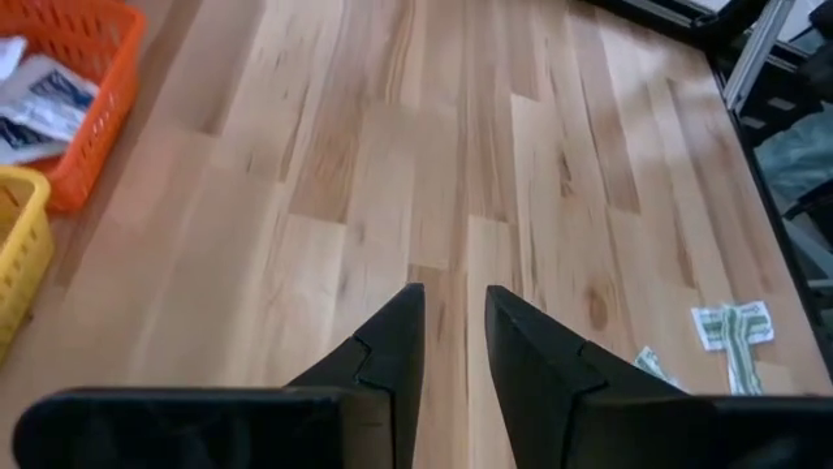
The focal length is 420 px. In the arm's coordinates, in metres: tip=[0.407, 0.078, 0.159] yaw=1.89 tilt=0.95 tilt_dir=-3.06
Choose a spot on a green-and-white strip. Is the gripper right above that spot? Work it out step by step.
Green-and-white strip: at (745, 382)
Spot straight below the gripper: (353, 414)
Error right in the image ≈ 0.316 m
Error up in the image ≈ 0.040 m
Image right, in the arm's axes = (cos(yaw), sin(yaw)) = (cos(1.89), sin(1.89)) = (-0.314, 0.949)
Image up, in the arm's axes = (-sin(yaw), cos(yaw)) = (-0.949, -0.314)
Move = error right * image right + error up * image up = 0.316 * (-0.314, 0.949) + 0.040 * (-0.949, -0.314) = (-0.137, 0.287) m
Goal = tip + move = (0.407, 0.078) + (-0.137, 0.287) = (0.270, 0.365) m
Distance to move = sqrt((-0.137)^2 + 0.287^2) = 0.318 m
Lined up (within 0.02 m)? 0.318 >= 0.02, so no
